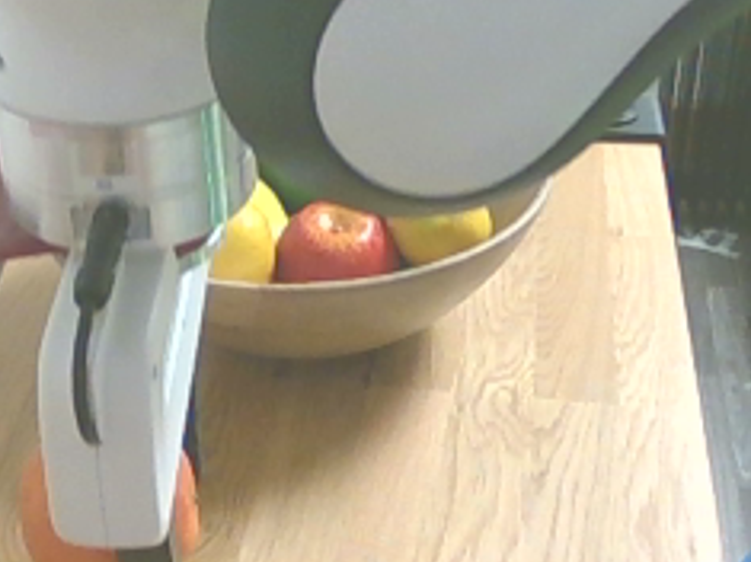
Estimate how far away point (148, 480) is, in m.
0.384
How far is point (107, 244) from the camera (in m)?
0.385
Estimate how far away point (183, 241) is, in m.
0.429
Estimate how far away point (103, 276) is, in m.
0.372
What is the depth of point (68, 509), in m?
0.391
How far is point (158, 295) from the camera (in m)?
0.393
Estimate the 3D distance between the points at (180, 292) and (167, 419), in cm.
5.8
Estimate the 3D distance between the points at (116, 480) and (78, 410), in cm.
3.2
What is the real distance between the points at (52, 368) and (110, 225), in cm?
4.8
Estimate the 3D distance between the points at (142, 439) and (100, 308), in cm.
4.4
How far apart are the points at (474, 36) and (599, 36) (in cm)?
3.0
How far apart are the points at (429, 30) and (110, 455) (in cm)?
17.5
